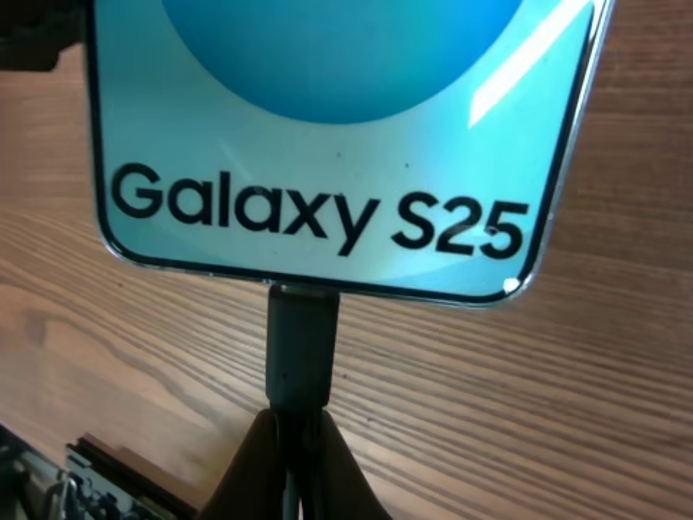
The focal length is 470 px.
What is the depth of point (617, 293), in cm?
21.6
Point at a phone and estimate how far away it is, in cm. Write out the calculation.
Location: (334, 136)
Opposite edges: (93, 153), (569, 153)
Apparent span = 569 - 93 = 476 px
Actual span ~ 6.6 cm
Distance = focal length * actual span / apparent span = 470 * 6.6 / 476 = 6.5 cm
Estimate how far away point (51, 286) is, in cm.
48.8
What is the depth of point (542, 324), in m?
0.23
